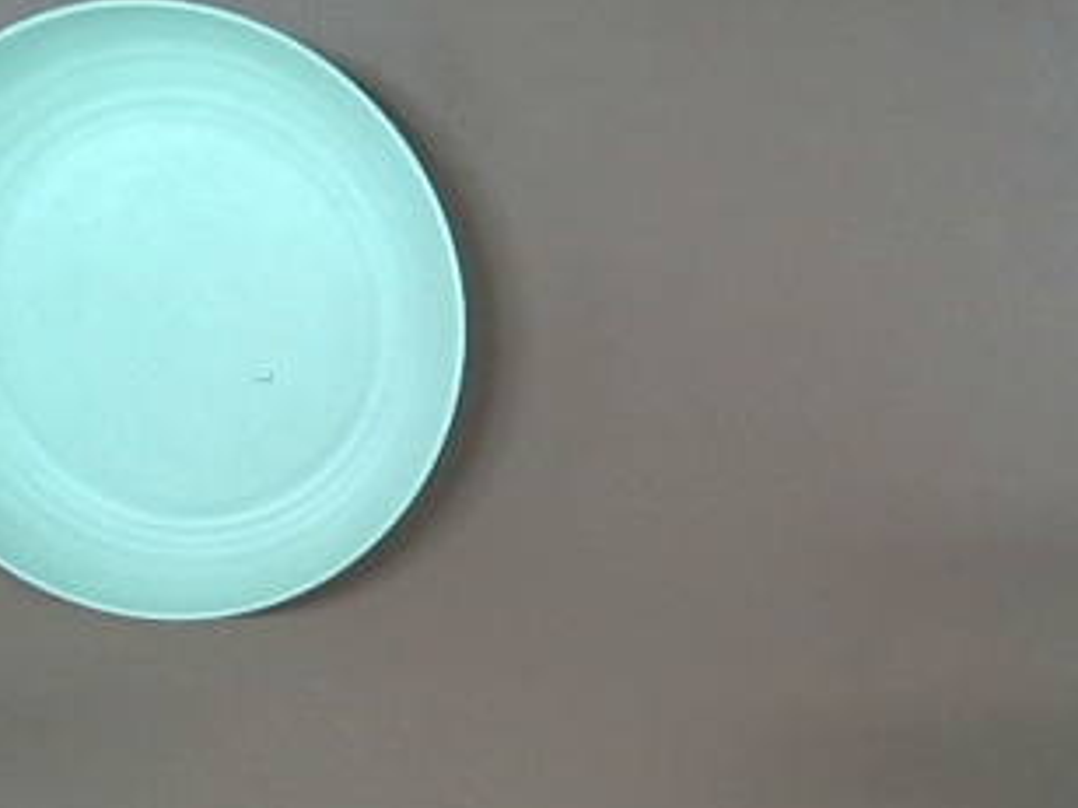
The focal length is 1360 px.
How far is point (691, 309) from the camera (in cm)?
51.3
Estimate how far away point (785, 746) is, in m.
0.549
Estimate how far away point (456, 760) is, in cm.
55.3
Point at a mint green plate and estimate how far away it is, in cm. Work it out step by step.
Pixel: (159, 306)
Endpoints: (157, 1), (157, 617)
Apparent size = 617 - 1 = 616 px
Real size ~ 22.7 cm
Depth = focal length * real size / apparent size = 1360 * 22.7 / 616 = 50.1 cm
